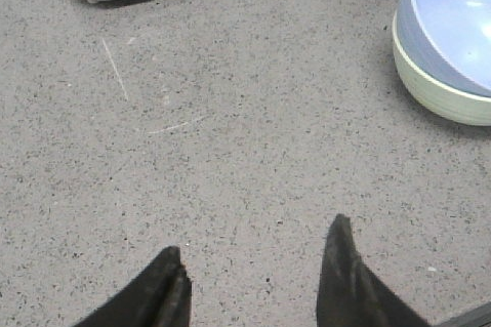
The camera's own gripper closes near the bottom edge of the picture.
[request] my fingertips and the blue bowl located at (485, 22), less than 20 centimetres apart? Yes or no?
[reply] No
